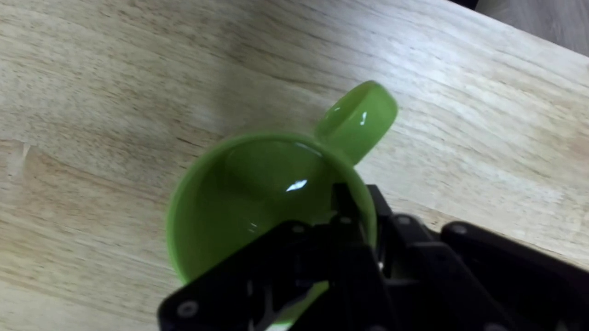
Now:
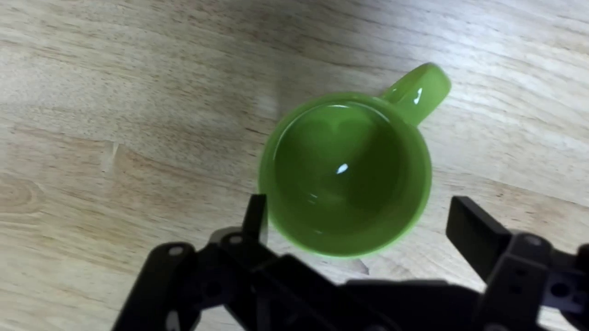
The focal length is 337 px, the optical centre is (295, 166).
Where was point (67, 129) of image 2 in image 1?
out of view
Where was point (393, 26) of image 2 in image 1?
[337, 44]
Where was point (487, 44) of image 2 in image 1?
[429, 72]
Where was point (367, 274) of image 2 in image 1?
hidden
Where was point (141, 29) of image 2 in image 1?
[63, 19]
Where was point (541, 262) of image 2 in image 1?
on the gripper
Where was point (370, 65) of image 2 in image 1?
[313, 82]
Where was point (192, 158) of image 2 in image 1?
[115, 167]
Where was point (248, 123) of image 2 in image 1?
[181, 132]
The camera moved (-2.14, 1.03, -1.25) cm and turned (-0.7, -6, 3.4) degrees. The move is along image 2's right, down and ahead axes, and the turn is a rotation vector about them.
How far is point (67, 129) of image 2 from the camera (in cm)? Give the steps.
In image 1: out of view, so can't triangulate
Estimated depth ≈ 27.1 cm
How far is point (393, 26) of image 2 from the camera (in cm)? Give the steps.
In image 1: (337, 44)
Lens distortion: small
Corrected for the turn = (337, 44) rotated by (0.7, 6, -3.4) degrees = (366, 34)
Disparity in x = 366 − 393 = -27 px
Pixels from centre = 366 − 295 = 71 px
Depth = (focal length × move right − pixels from centre × move ahead) ÷ disparity = (337 × (-2.14) − 71 × (-1.25)) ÷ (-27) = (-721.18 − (-88.75)) ÷ (-27) = -632.43 ÷ (-27) = 23.4 cm
